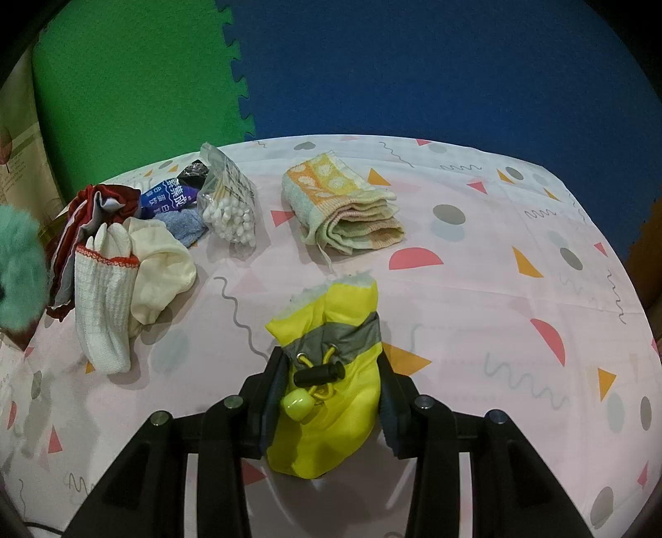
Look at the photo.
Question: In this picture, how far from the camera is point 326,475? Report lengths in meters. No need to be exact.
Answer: 0.09 meters

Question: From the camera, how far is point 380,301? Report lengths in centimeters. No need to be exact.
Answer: 15 centimeters

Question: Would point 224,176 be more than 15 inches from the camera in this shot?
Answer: No

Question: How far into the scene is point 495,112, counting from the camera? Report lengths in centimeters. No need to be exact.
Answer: 26 centimeters

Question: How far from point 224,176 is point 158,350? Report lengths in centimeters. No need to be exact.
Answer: 14 centimeters

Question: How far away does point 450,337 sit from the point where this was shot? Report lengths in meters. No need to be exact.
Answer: 0.13 meters

